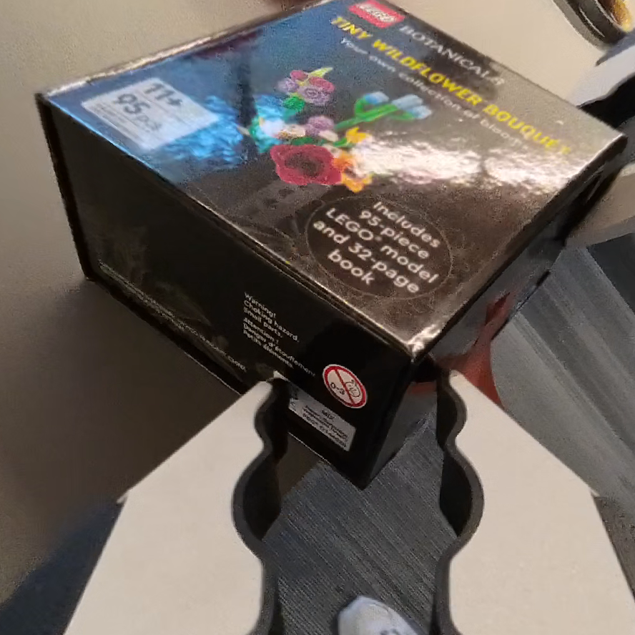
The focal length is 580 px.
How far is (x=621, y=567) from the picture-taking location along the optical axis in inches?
2.83

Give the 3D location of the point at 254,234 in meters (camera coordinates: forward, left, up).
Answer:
(0.134, 0.013, 0.016)

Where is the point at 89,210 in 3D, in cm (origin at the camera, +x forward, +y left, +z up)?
(16.7, 5.9, 2.6)

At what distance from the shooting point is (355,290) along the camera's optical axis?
0.126 meters

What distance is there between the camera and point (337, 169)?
6.05 inches

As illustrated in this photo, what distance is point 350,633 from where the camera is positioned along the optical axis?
2.913 feet

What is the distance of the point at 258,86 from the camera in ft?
0.567

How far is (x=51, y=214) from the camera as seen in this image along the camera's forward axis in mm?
202

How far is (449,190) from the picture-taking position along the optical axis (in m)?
0.154

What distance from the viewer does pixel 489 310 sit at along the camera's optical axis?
155mm

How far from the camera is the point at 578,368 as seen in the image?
57.08 inches
